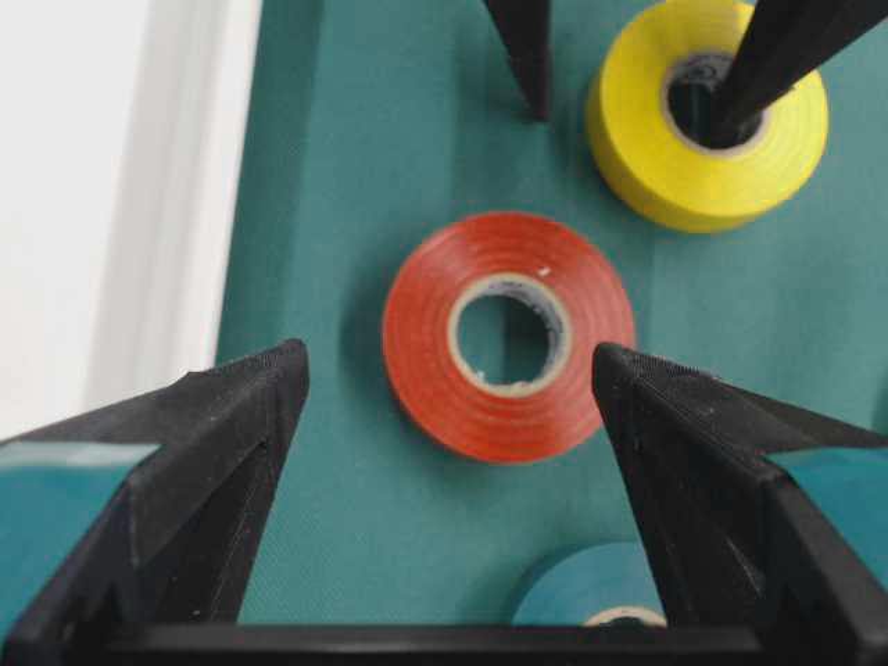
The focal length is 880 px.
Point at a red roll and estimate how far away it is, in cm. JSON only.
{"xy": [525, 257], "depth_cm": 25.9}
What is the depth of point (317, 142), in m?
0.28
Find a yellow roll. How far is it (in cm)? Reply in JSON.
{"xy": [686, 186], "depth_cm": 26.7}
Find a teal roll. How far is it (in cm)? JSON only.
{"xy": [602, 583], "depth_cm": 24.6}
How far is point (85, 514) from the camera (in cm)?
9.2
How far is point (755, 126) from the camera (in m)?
0.28
